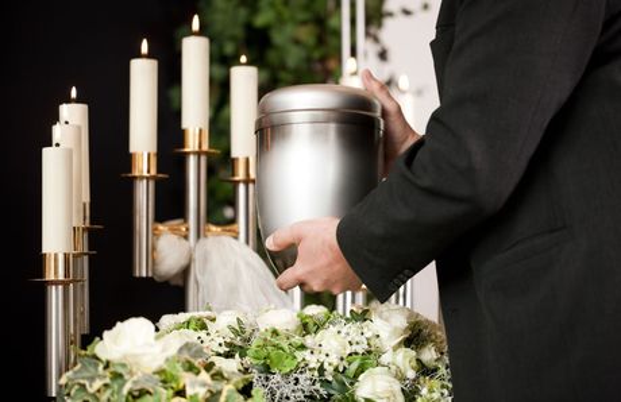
which one is more distant the white candle at (195, 80) or the silver urn the white candle
Can you estimate how wide the white candle at (195, 80) actually is? A rough figure will do. Say it as you would aloud. five centimetres
Can you tell me whether the metal candle stand at (195, 198) or the urn lid at (317, 105) is closer to the camera? the urn lid
